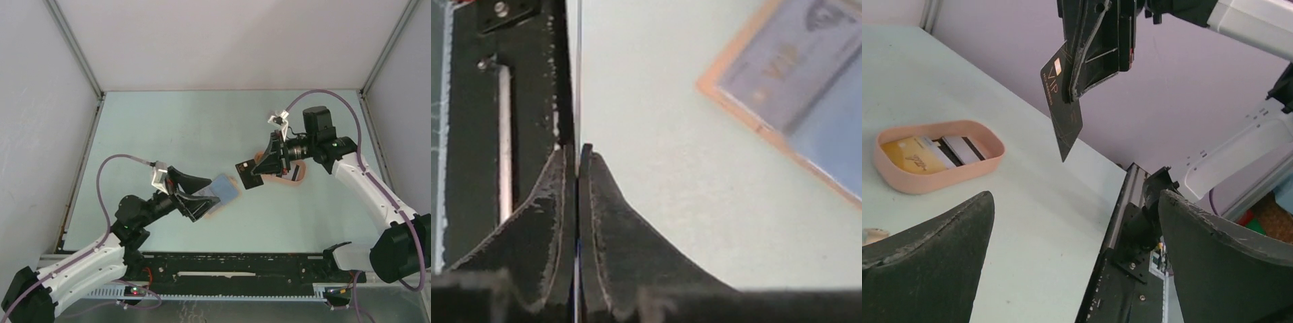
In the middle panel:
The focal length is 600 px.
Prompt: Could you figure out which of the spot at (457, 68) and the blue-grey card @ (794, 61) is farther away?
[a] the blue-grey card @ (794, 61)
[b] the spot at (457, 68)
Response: [b]

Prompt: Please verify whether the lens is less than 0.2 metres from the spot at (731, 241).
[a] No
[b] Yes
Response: [a]

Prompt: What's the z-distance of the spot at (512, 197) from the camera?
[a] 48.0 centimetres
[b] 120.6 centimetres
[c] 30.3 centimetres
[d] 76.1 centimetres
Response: [a]

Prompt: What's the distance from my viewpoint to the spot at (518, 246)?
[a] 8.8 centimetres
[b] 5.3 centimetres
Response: [a]

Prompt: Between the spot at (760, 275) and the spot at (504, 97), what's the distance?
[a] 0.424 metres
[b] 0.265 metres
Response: [b]

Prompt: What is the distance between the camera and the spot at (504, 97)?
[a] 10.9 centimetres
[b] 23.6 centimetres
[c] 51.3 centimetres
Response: [c]

